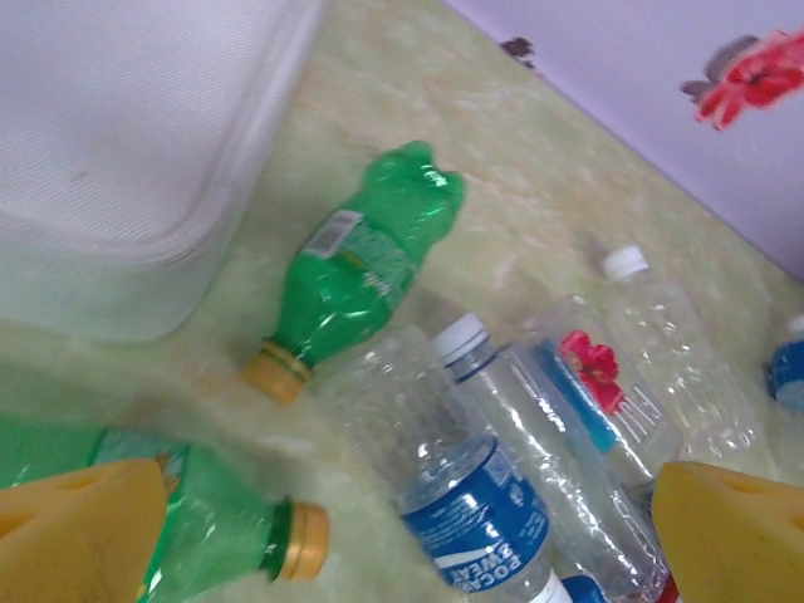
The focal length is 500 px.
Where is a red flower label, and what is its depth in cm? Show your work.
Location: (593, 361)
Edges: (572, 332), (622, 400)
Size in the image = sqrt((622 - 572)^2 + (400 - 332)^2) = 84 px
Real size ≈ 5.1 cm
Distance = focal length * real size / size in the image = 500 * 5.1 / 84 = 30.4 cm
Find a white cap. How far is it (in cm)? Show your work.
Location: (465, 333)
Edges: (451, 325), (468, 351)
Size in the image = sqrt((468 - 451)^2 + (351 - 325)^2) = 31 px
Real size ≈ 1.8 cm
Distance = focal length * real size / size in the image = 500 * 1.8 / 31 = 29.0 cm
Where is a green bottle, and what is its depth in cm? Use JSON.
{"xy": [356, 269], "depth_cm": 24.0}
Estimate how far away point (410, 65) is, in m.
0.412
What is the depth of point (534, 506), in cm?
22.9
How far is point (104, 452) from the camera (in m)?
0.165
